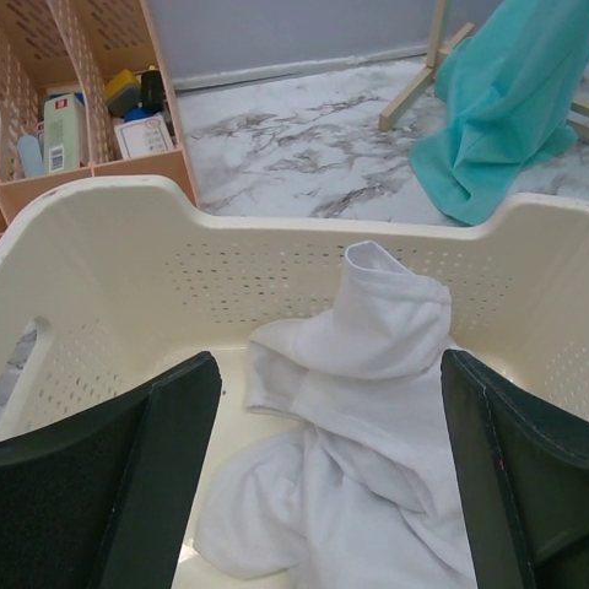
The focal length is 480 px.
1. teleop check: sideways distance from claw to the white garment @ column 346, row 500?
3 millimeters to the right
2. In the direction the fingers point, how far is the white garment ahead of the jaws?
Options: 22 millimeters | 39 millimeters | 69 millimeters
22 millimeters
